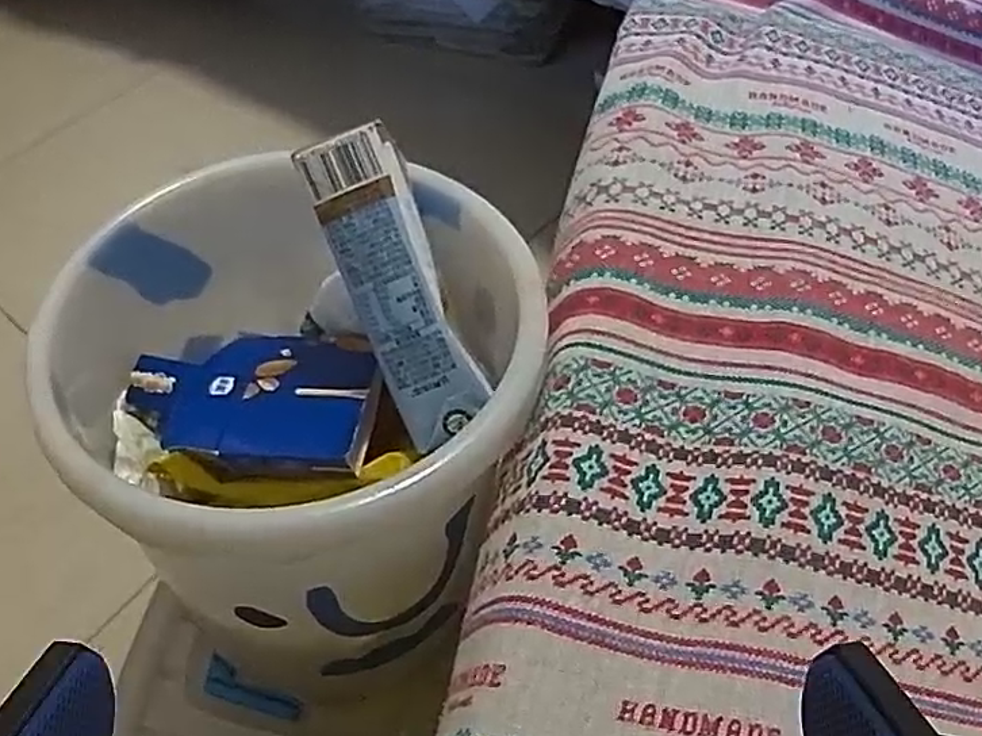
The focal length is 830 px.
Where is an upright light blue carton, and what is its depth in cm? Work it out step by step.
Position in the image: (386, 271)
Edge pixels: (352, 306), (436, 273)
Size in pixels = √((436 - 352)² + (306 - 273)²) = 90 px
Physical size ≈ 3.1 cm
Distance = focal length · physical size / size in pixels = 830 · 3.1 / 90 = 28.6 cm
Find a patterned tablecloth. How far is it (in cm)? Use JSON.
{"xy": [961, 380], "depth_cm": 24.5}
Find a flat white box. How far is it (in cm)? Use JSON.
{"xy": [206, 717], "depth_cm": 36.0}
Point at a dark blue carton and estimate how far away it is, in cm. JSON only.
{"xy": [257, 413], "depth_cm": 28.6}
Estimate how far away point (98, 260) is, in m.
0.289
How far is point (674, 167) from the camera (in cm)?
32.4
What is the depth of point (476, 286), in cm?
31.8
